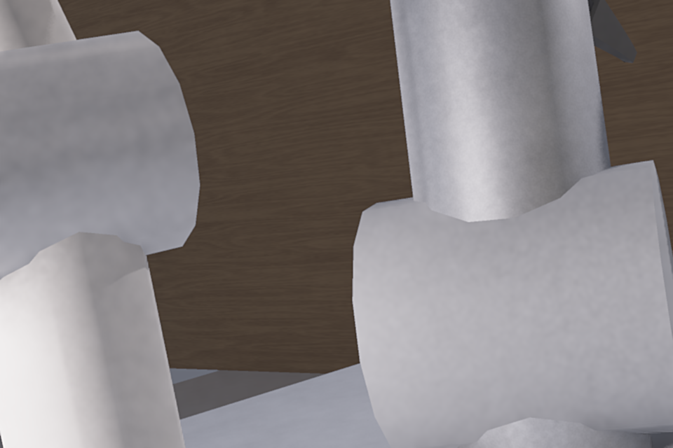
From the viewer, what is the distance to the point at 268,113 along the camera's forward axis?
188.26 inches

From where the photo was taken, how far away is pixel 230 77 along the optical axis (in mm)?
4885

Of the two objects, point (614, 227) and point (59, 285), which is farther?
point (614, 227)

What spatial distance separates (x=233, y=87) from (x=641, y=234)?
178.09 inches

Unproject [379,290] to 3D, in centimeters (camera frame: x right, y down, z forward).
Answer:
(1.5, 2.4, 44.7)

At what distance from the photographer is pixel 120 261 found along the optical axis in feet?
0.931

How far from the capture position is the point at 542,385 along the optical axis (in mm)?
434

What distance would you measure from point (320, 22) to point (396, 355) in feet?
13.587

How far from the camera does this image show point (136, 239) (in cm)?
28.8

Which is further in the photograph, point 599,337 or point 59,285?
point 599,337

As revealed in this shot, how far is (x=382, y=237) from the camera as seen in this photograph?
45.9 centimetres

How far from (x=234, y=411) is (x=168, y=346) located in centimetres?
476.0

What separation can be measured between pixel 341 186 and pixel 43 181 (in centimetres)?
434.2

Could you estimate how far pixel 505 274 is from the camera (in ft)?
1.422

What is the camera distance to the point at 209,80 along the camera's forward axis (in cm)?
497.1

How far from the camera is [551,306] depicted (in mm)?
427

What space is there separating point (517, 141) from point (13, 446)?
0.752ft

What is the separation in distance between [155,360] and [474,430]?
192mm

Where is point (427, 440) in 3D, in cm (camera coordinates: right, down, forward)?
(3.4, 8.0, 46.2)

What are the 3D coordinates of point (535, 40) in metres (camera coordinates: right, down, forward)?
(0.073, -0.067, 0.455)
